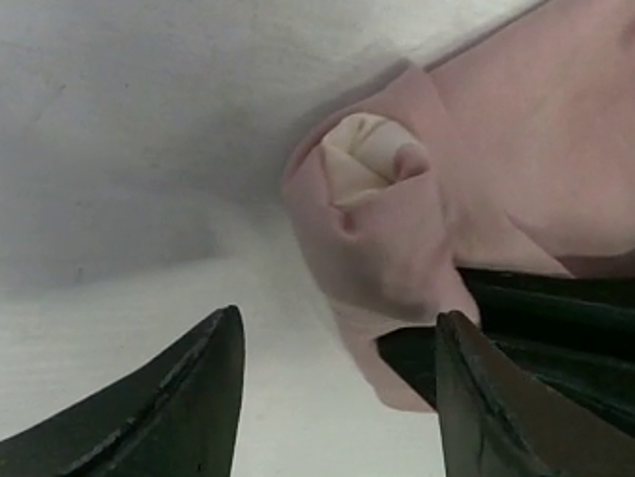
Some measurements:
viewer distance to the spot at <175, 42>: 0.135 m
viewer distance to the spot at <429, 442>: 0.248 m
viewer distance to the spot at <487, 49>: 0.157 m
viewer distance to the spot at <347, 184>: 0.153 m
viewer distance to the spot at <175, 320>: 0.175 m
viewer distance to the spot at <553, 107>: 0.162 m
